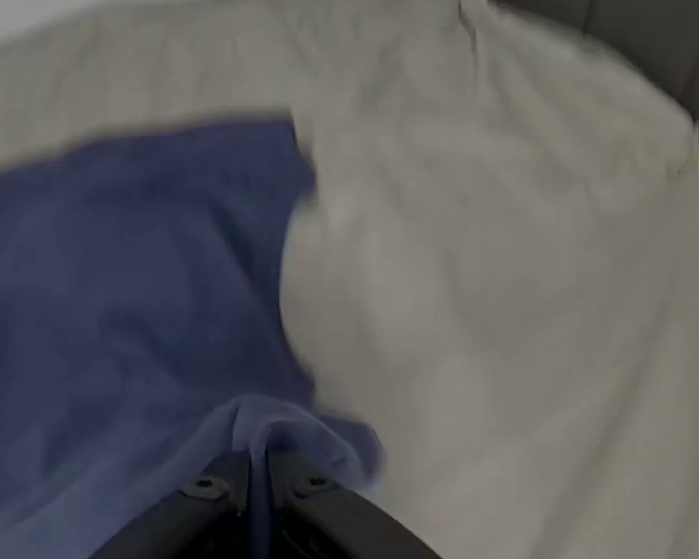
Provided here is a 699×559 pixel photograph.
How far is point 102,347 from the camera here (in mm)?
232

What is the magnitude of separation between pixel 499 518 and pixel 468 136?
0.277 m

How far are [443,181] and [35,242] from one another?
0.925ft

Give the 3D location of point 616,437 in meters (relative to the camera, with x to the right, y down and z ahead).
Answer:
(0.143, 0.083, 0.225)

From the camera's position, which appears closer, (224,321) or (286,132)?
(224,321)

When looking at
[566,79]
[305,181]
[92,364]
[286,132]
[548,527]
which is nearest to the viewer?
[548,527]

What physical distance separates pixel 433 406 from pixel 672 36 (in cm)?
41.0

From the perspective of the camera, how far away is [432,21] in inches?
19.95

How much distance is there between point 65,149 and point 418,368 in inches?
12.94

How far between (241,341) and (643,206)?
30.4 cm

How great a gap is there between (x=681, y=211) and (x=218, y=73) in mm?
430

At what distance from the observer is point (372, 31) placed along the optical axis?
19.44 inches

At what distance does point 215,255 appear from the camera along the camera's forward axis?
27.3cm

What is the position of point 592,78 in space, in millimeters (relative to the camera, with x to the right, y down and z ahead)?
(243, -187, 411)

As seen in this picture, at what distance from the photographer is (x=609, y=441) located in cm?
22.5

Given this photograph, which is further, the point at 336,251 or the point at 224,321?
the point at 336,251

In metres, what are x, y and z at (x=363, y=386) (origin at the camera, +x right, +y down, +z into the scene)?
(0.008, 0.054, 0.242)

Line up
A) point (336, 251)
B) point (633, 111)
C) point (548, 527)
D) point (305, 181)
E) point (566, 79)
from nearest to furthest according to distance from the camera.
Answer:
point (548, 527) < point (336, 251) < point (305, 181) < point (633, 111) < point (566, 79)

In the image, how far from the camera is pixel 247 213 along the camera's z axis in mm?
302

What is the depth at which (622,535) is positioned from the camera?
19.6cm

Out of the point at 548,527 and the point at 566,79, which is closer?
the point at 548,527

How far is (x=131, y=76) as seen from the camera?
0.433 m

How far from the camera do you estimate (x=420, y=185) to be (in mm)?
332
